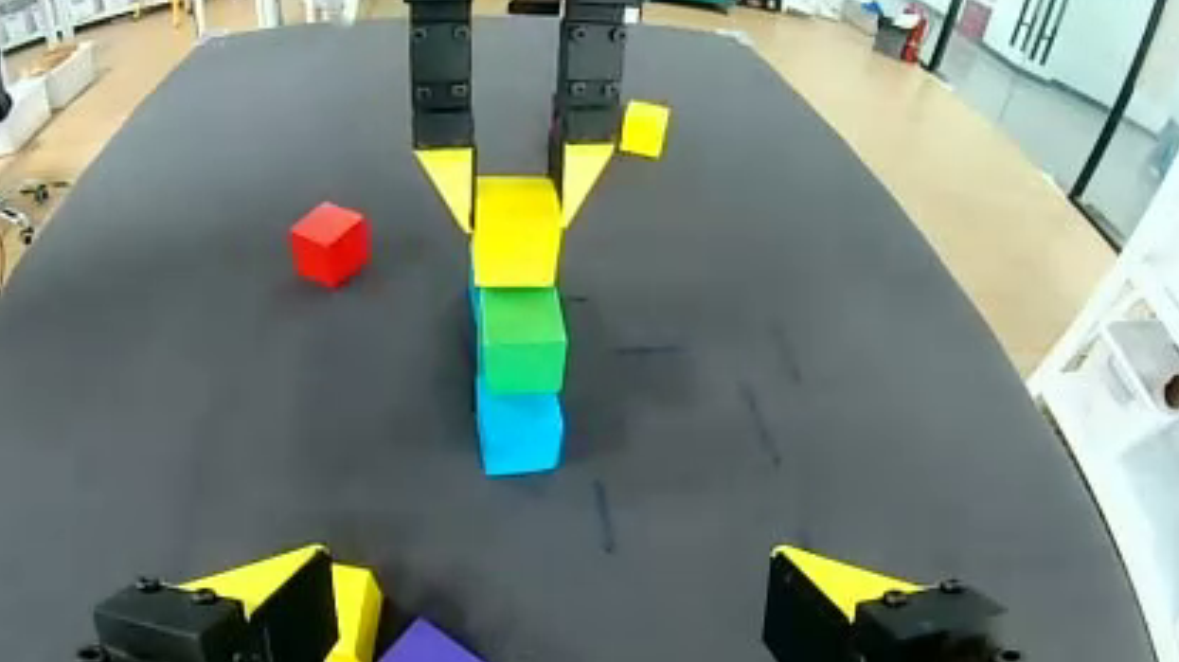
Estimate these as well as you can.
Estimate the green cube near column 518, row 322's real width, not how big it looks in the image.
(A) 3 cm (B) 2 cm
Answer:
(A) 3 cm
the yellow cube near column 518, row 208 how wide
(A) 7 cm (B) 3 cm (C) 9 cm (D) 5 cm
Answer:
(B) 3 cm
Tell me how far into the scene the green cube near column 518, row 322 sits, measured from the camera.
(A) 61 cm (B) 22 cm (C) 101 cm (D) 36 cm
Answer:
(B) 22 cm
